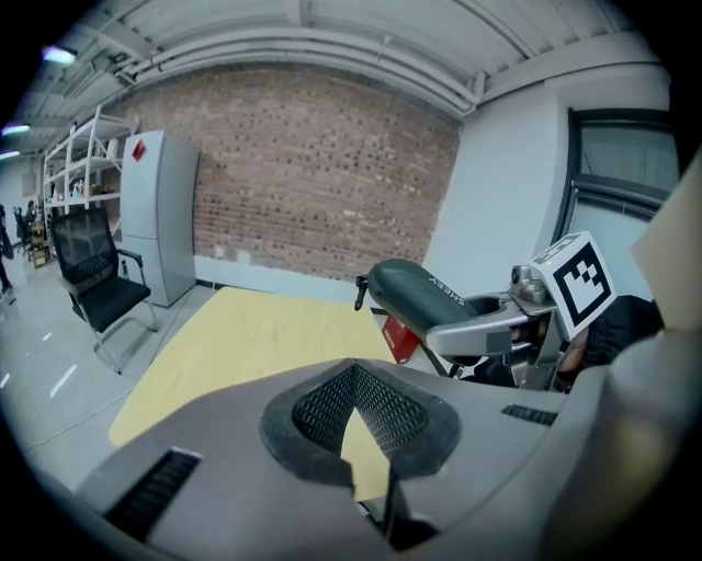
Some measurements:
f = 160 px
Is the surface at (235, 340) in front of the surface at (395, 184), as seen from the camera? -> Yes.
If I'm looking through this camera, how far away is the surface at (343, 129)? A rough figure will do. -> About 4 feet.
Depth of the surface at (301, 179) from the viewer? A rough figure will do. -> About 4 feet.
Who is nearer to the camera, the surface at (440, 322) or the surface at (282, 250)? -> The surface at (440, 322).
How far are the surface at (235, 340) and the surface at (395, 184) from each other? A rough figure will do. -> About 6 feet.
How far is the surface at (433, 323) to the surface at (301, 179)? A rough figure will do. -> About 5 feet.
